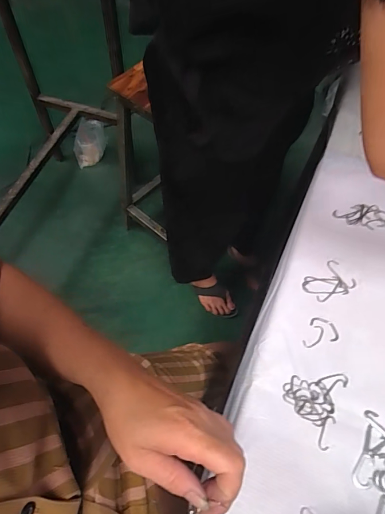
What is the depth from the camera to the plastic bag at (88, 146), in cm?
157.0
